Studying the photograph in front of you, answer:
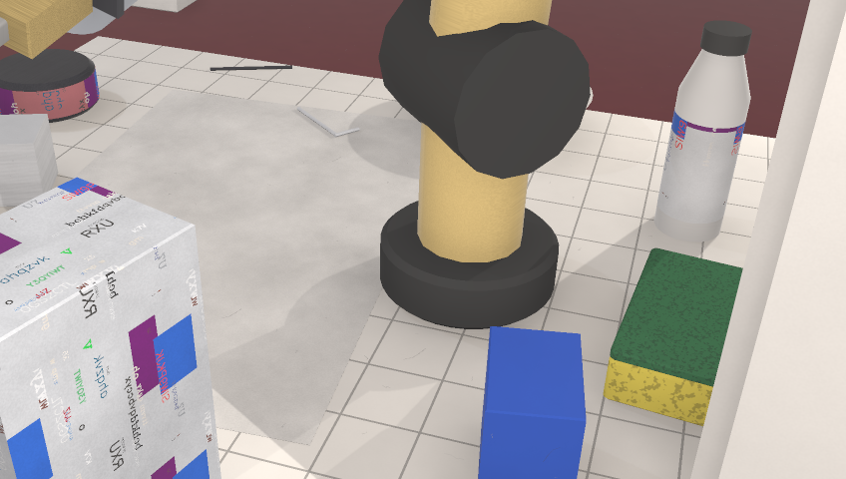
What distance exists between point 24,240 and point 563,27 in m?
2.840

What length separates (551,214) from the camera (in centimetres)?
70.5

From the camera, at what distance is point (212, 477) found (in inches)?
16.53

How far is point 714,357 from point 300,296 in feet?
0.818

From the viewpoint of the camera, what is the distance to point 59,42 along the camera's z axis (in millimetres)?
2790

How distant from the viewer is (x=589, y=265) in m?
0.649

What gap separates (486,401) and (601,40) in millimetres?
2663

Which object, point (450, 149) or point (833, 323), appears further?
point (450, 149)

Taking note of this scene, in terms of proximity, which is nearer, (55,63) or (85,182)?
(85,182)

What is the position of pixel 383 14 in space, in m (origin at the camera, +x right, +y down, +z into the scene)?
(-0.125, -0.712, 3.088)

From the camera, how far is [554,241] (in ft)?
1.993

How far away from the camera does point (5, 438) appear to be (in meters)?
0.311

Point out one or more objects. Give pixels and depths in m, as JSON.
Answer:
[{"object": "bottle", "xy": [705, 136], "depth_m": 0.637}]

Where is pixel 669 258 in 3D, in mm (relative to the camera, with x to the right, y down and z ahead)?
(151, 12, 596)

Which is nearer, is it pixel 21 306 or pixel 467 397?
pixel 21 306

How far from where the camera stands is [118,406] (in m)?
0.352

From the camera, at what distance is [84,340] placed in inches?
12.87

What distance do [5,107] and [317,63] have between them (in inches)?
77.50
